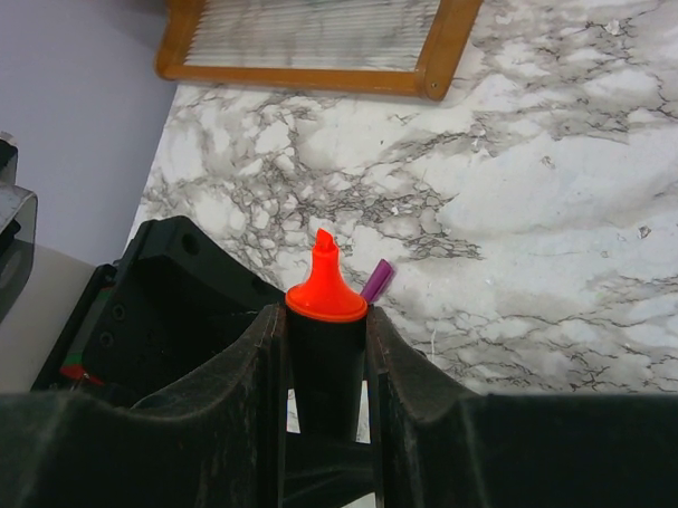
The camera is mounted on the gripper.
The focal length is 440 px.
From where the camera stands, is the spot at x=595, y=375 or the spot at x=561, y=140 closer?
Answer:
The spot at x=595, y=375, it seems.
From the spot at x=208, y=439, how far is the spot at x=561, y=140, in inches?
Answer:
About 12.8 inches, straight-line.
I'm checking: the spot at x=11, y=32 further than 40 inches from the camera? Answer yes or no.
Answer:
no
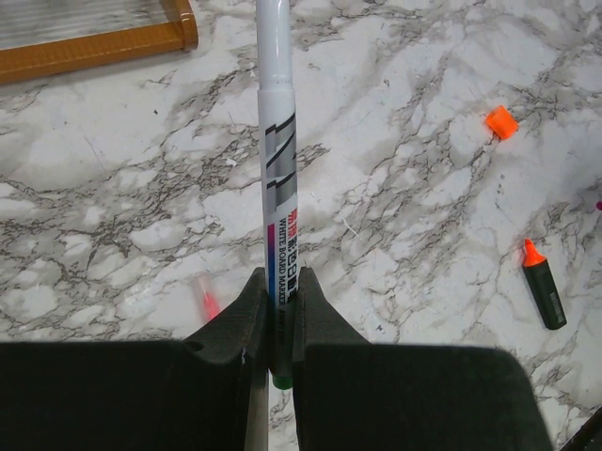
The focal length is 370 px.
From where the camera stands, is the spot at x=333, y=393 or the spot at x=539, y=161 closer?
Answer:
The spot at x=333, y=393, it seems.
From the spot at x=563, y=259, how far is the spot at x=269, y=118, in inches?
Answer:
About 17.7 inches, straight-line.
I'm checking: the spot at x=204, y=37 further than 30 inches from the camera? Answer yes or no.
Answer:
no
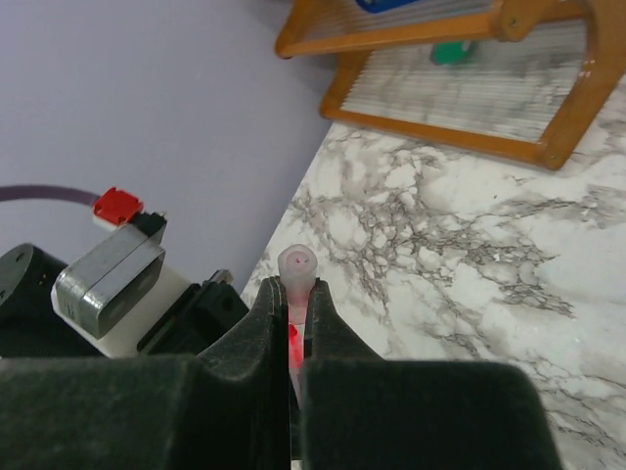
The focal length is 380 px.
From where the camera stands, is the spot at x=567, y=145 or the spot at x=301, y=229 closer?
Answer:
The spot at x=567, y=145, it seems.
From the spot at x=408, y=195, how far is the spot at x=301, y=229, in inches?
Answer:
About 9.4 inches, straight-line.
I'm checking: the spot at x=363, y=222 further than 55 inches from the camera? Answer yes or no.
Answer:
no
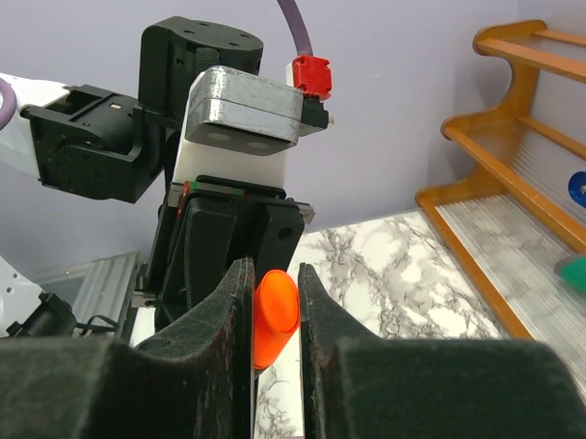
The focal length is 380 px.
From where the camera stands, is the spot at x=517, y=59 or the spot at x=283, y=428 closer?
Answer:
The spot at x=283, y=428, it seems.
From the spot at x=5, y=194, how far is the spot at x=445, y=111, in inches?
Answer:
About 31.0 inches, straight-line.
I'm checking: the spot at x=377, y=275 further than 10 inches from the camera? Answer yes or no.
Answer:
yes
